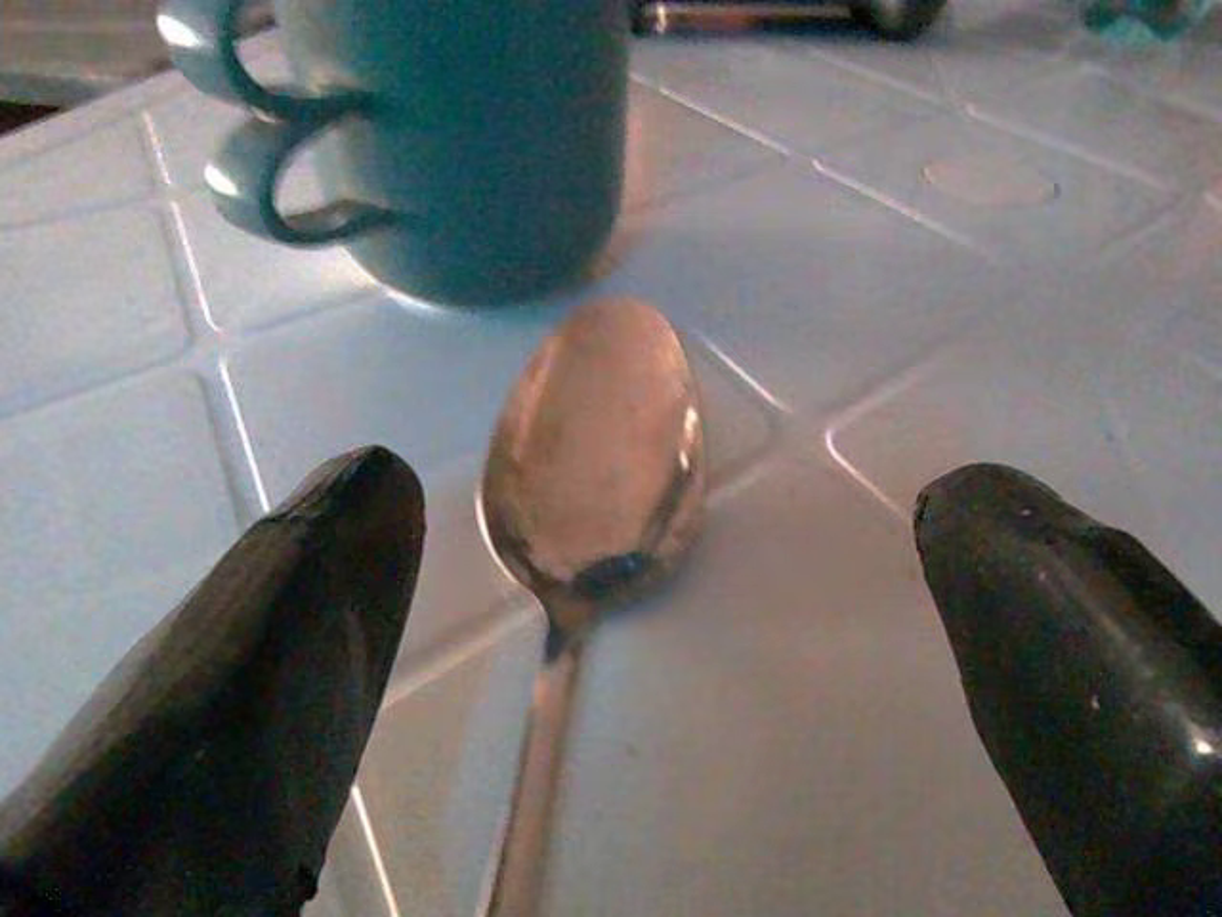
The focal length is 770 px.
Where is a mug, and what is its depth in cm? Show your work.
Pixel: (480, 134)
Edges: (216, 151), (623, 151)
Size in pixels = 623 - 216 = 407 px
Real size ≈ 8.4 cm
Distance = focal length × real size / size in pixels = 770 × 8.4 / 407 = 15.9 cm
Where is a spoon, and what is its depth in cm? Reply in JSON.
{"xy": [594, 449], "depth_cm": 13.7}
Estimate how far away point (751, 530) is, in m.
0.132
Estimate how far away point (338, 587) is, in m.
0.074
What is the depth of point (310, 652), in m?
0.068
